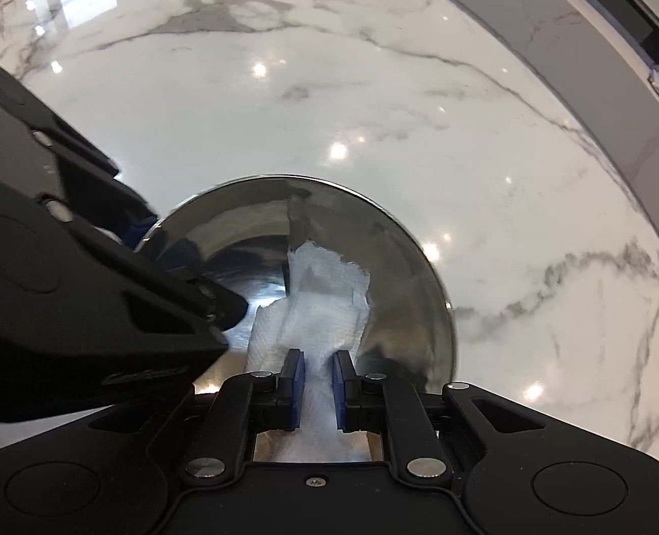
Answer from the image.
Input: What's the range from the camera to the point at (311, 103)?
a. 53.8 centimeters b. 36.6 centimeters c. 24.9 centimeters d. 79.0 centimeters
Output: c.
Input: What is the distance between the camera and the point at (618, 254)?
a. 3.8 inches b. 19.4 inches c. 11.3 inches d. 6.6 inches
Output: c.
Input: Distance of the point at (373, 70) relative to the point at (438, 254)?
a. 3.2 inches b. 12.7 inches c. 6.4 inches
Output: c.
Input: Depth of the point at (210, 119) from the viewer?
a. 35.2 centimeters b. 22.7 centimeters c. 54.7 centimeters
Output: b.
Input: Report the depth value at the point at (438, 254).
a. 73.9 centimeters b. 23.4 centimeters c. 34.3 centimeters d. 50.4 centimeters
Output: b.
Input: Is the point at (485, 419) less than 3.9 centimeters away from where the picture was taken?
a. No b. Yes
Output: a.
